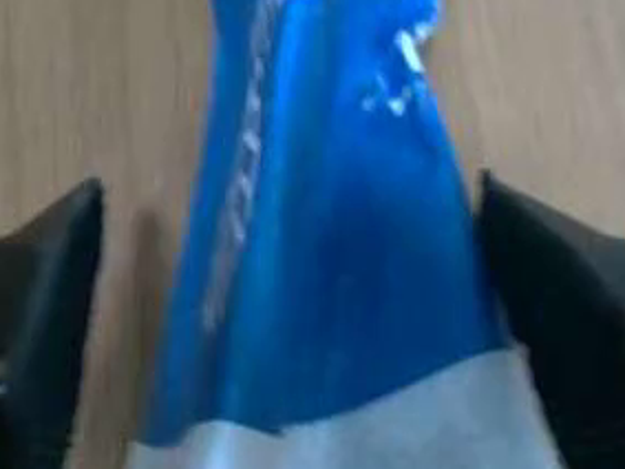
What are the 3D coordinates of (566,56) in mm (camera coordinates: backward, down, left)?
(-175, -31, -59)

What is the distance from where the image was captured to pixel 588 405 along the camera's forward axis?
0.105 metres

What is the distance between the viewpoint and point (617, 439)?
99 millimetres

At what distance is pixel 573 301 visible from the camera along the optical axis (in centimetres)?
10.7

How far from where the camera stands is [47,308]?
0.094 m

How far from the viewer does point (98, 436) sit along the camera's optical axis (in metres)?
0.146

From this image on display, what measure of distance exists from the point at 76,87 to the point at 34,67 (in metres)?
0.013

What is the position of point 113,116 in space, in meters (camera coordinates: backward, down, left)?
(-0.172, -0.022, 0.050)

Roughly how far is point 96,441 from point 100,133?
57 mm

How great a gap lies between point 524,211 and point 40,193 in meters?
0.109

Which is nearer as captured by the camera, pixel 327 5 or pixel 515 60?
pixel 327 5

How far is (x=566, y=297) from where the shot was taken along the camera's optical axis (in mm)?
109

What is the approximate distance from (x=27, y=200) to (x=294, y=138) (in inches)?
3.35

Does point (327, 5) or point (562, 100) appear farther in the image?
point (562, 100)

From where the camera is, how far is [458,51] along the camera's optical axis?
17.7 cm

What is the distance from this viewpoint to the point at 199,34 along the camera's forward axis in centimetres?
17.8

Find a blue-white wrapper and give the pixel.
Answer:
[325, 264]
